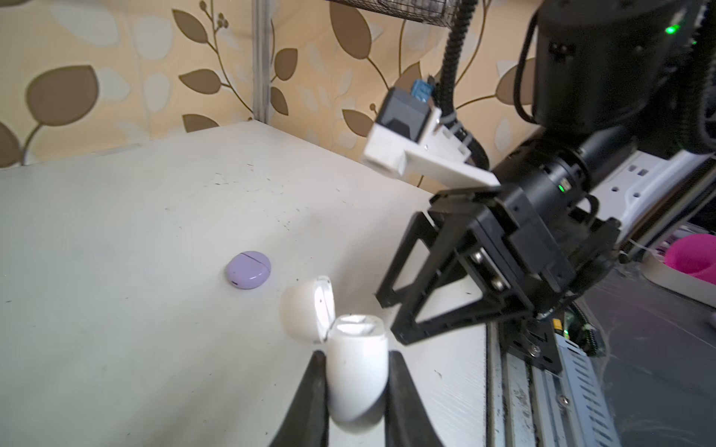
Prompt: If you set the lilac round case at (x=250, y=267) next to the lid on a table, which would be smaller?
Response: The lid.

Prompt: camera frame: the location of the white rounded plastic charging case at (x=354, y=336) relative to the lid at (x=307, y=306), as left/right, up/down, forward/back distances?
Response: 1.6 centimeters to the right; 0.7 centimeters down; 0.7 centimeters back.

